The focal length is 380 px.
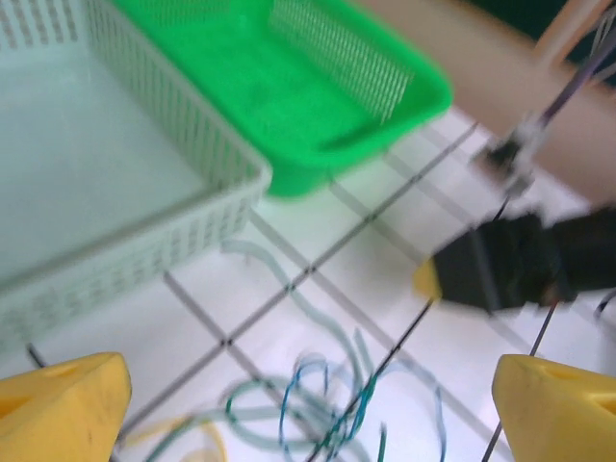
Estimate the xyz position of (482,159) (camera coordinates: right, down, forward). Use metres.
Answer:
(0.133, -0.056, 0.286)

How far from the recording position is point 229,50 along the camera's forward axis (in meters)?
0.516

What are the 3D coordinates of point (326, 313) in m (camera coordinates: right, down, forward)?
(0.018, 0.069, 0.326)

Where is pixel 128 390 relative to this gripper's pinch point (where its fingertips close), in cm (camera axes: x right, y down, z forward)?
(-4.7, 0.6, 0.2)

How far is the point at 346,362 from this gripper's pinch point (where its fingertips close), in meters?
0.225

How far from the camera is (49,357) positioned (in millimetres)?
254

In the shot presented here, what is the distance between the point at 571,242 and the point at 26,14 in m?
0.522

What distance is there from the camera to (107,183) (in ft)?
1.125

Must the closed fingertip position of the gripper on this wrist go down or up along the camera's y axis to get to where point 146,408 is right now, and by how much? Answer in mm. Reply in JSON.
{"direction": "down", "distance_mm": 83}

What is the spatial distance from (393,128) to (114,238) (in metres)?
0.260

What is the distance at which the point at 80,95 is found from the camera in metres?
0.397

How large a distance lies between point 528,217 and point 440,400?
162 millimetres

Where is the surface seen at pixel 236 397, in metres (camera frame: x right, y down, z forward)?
(-0.050, 0.117, 0.269)

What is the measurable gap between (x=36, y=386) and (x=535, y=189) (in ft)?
1.905

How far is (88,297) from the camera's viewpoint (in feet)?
0.827

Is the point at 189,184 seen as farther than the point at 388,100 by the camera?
No

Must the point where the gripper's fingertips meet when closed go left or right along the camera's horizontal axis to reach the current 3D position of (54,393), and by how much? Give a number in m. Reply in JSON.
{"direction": "left", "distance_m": 0.049}

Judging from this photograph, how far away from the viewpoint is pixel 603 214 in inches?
9.09

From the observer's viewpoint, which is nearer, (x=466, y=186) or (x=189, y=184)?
(x=189, y=184)

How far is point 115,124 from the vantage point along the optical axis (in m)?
0.386

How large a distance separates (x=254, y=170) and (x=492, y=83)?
1.533ft

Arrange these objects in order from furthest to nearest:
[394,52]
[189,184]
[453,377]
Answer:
[394,52] → [189,184] → [453,377]

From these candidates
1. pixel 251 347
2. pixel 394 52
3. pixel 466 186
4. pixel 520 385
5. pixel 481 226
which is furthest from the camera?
pixel 466 186

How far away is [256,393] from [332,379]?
0.060m

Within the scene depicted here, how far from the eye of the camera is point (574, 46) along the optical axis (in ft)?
1.635

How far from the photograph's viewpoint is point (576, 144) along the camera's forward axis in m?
0.548

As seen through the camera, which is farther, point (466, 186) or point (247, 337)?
point (466, 186)
